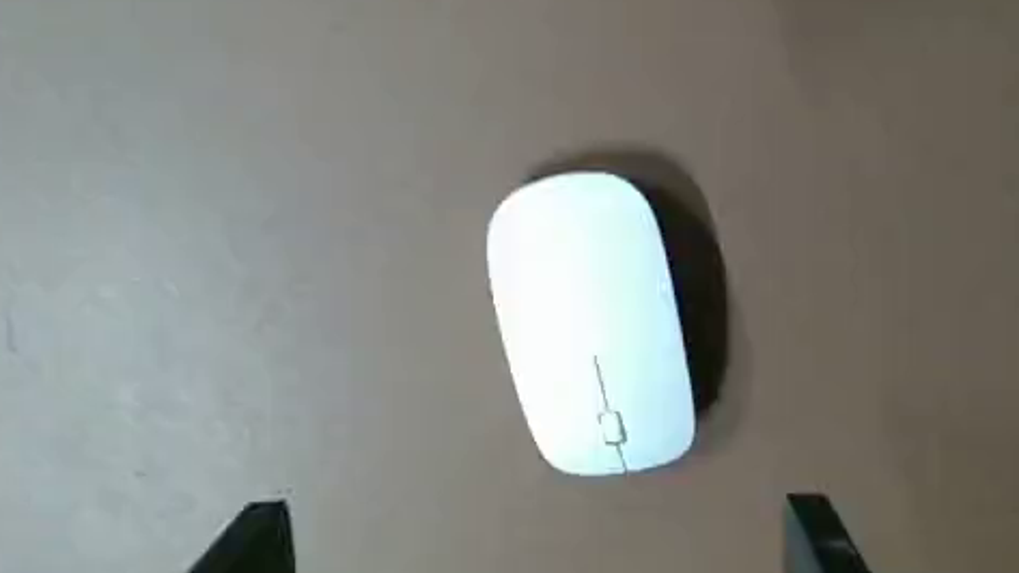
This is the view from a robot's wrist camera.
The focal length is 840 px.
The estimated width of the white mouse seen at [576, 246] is 5.7 cm.
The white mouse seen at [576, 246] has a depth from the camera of 26.4 cm.
